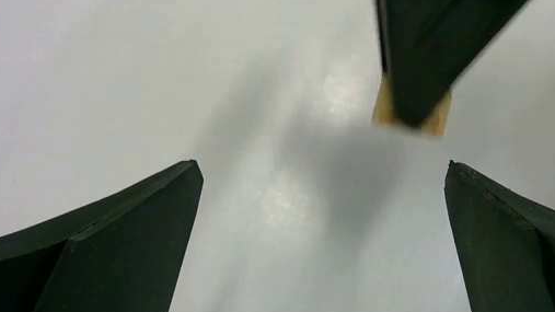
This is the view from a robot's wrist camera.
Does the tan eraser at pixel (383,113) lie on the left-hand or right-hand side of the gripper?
Right

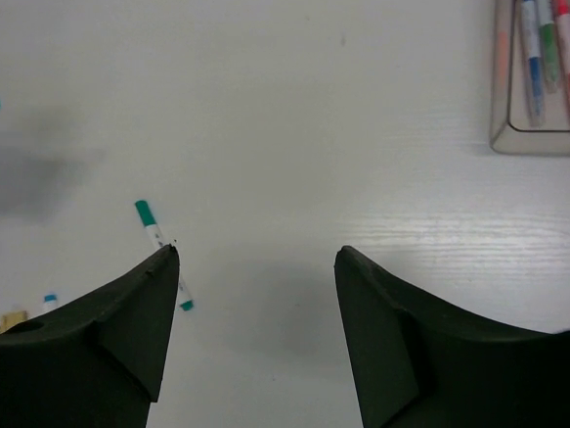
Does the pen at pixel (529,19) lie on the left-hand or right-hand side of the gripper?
Right

